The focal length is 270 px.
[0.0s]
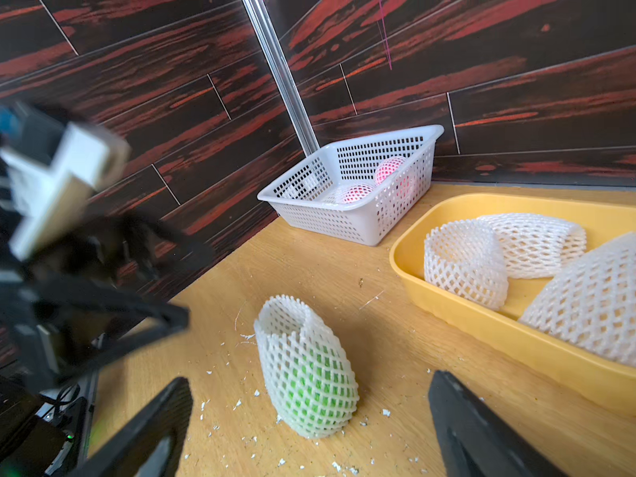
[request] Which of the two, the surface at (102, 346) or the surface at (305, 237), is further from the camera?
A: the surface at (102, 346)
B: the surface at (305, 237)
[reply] B
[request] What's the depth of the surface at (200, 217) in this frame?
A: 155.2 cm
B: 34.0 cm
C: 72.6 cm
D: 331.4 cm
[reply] C
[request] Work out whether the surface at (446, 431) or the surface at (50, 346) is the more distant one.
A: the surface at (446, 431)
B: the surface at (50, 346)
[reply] B
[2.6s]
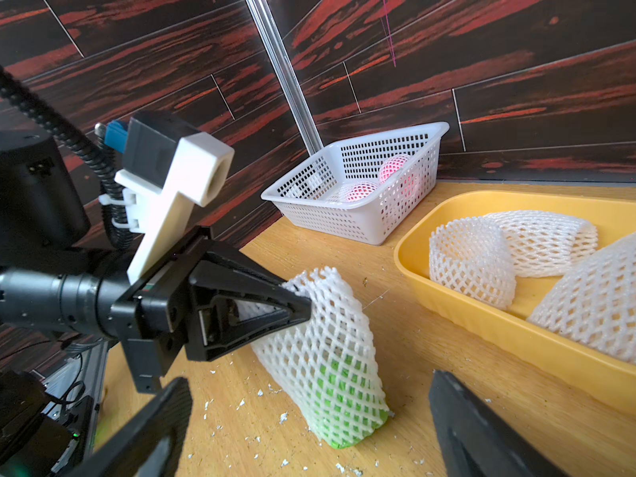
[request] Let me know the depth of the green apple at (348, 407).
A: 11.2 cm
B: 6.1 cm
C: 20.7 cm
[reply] C
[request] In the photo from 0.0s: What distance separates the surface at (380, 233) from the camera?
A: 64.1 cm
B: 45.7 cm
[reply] B
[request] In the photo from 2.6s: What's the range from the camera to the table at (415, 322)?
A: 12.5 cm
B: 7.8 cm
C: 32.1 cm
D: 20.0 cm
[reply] C
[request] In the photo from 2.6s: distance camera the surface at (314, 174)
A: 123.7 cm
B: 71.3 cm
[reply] B
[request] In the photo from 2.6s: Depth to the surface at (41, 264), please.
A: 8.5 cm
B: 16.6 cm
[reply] B
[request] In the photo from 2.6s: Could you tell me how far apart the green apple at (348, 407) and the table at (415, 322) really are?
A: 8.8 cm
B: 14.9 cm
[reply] B
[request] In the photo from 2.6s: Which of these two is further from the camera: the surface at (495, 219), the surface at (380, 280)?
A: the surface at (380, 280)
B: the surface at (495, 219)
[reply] A
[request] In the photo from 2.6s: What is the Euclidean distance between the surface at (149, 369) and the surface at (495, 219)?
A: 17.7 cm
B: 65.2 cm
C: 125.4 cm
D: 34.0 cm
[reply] D
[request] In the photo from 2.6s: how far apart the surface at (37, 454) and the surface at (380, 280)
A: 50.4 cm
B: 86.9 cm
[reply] A
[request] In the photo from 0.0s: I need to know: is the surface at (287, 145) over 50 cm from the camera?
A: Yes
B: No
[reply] A
